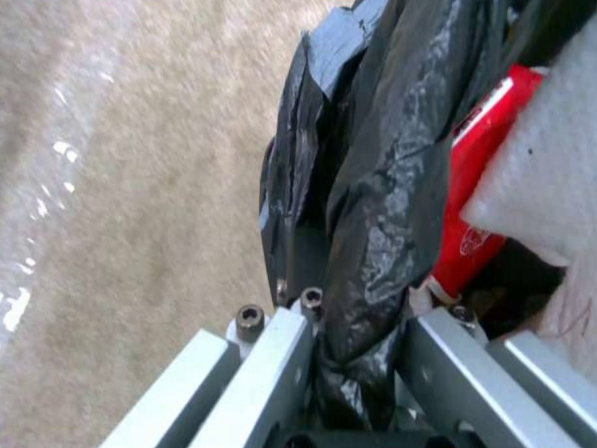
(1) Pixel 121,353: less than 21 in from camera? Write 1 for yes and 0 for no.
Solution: 1
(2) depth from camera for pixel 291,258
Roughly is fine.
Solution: 5 in.
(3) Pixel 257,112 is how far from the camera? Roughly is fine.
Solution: 19 in.
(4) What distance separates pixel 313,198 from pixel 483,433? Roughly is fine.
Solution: 3 in.
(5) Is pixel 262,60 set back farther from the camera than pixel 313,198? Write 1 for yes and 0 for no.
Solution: 1
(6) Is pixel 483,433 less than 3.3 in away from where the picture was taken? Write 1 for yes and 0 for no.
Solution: 1
